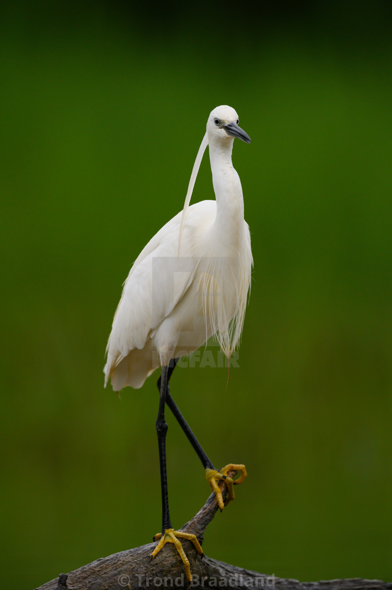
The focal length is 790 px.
Looking at the picture, what's the actual width of the white egret at x=188, y=300?
A. 28.4 centimetres B. 13.1 centimetres
Answer: B
Please tell me the depth of the white egret at x=188, y=300 as seen from the camera.
A. 11.8 centimetres B. 43.6 centimetres C. 22.7 centimetres D. 84.0 centimetres
Answer: D
